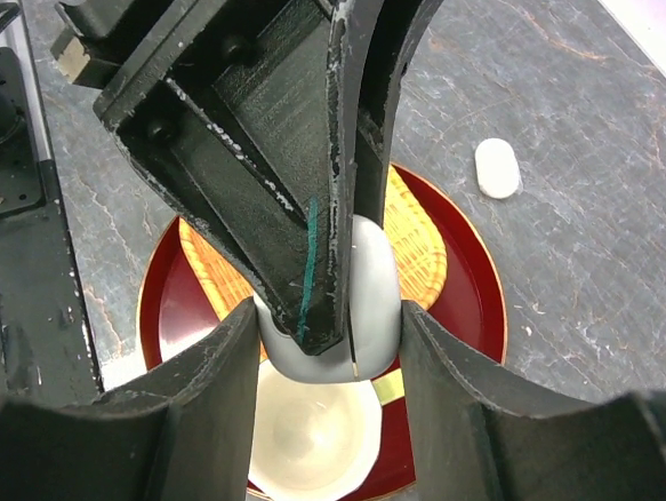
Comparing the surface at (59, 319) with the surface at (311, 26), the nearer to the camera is the surface at (311, 26).
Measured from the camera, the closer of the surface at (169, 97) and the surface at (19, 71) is the surface at (169, 97).
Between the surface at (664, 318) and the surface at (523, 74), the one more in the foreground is the surface at (664, 318).
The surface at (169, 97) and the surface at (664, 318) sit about forty-eight centimetres from each other.
